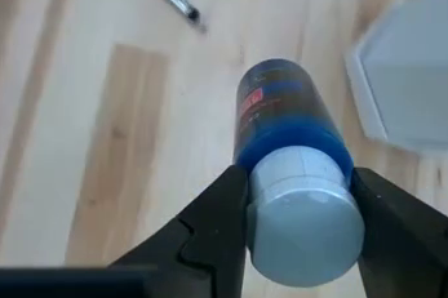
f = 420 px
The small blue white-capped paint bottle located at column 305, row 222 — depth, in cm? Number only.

8.9

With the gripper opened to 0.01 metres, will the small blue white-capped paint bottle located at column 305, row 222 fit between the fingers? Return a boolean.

false

